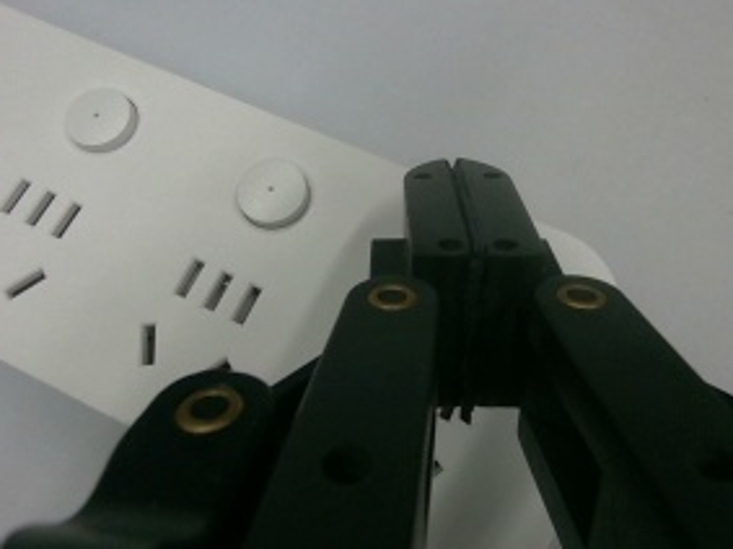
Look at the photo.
<question>Jaw opening for the round button at (273, 187)?</question>
<answer>Around 0.015 metres</answer>
<question>How far does the round button at (273, 187) lie from the point of view of this shot?</question>
<answer>Around 0.116 metres</answer>
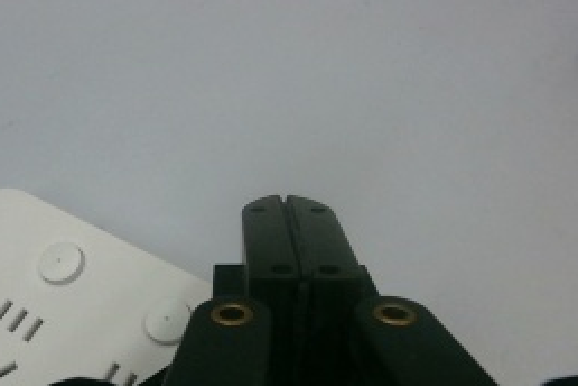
<question>How far does the power strip at (30, 304) lie from the point of view of this shot?</question>
<answer>Around 0.154 metres</answer>
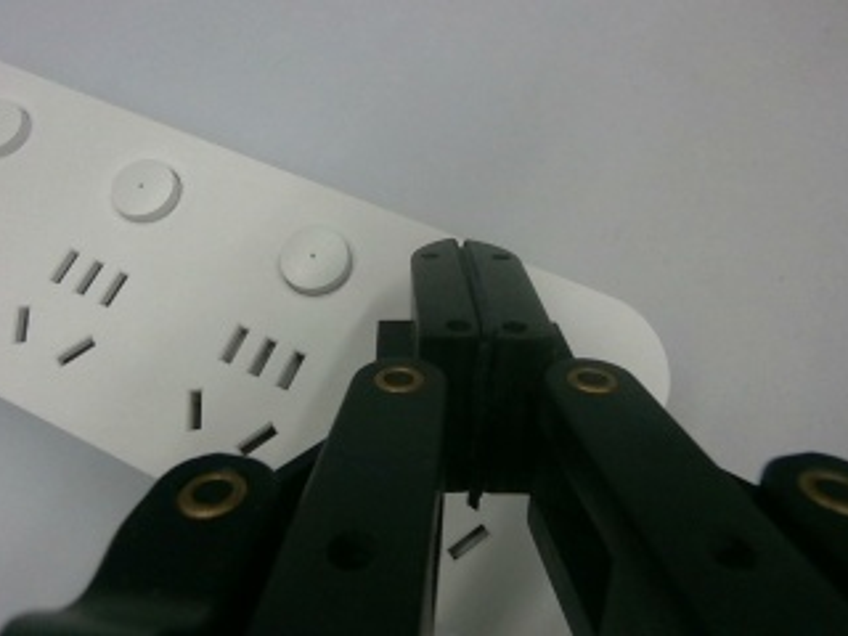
<question>How far does the round button at (314, 261) lie from the point of view of this shot?</question>
<answer>Around 0.118 metres</answer>
